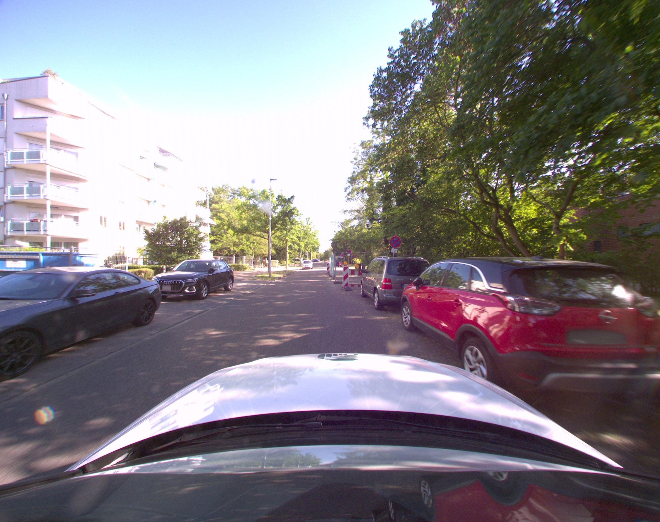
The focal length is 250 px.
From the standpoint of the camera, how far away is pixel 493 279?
2806 millimetres

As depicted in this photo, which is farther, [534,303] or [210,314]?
[210,314]

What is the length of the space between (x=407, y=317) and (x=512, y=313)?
2.99 m

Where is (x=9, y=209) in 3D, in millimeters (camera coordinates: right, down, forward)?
(-26464, -3990, 20103)

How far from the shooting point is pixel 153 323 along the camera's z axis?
6.26 meters

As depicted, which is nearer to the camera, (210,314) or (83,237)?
(210,314)

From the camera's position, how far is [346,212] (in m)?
30.6

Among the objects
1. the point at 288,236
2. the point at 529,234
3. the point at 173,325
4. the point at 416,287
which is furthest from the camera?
the point at 288,236

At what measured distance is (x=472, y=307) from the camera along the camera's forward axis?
9.63 ft

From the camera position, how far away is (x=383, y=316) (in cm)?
668

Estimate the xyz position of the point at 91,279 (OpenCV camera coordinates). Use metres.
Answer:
(-5.99, 0.49, 6.07)

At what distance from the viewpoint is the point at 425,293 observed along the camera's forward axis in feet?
14.3

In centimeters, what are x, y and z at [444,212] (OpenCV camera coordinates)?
(541, -228, 1215)

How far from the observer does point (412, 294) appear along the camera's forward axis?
4.96m

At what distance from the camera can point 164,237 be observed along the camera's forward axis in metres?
19.5

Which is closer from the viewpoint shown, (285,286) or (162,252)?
(285,286)

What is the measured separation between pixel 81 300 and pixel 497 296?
6.49m

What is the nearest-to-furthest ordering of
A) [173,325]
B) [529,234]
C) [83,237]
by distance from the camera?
[173,325]
[529,234]
[83,237]

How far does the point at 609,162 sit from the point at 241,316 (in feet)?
26.4

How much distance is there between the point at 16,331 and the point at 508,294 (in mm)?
6293

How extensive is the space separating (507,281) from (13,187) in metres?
33.4

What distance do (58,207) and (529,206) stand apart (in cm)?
3480

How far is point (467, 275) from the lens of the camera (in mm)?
3284
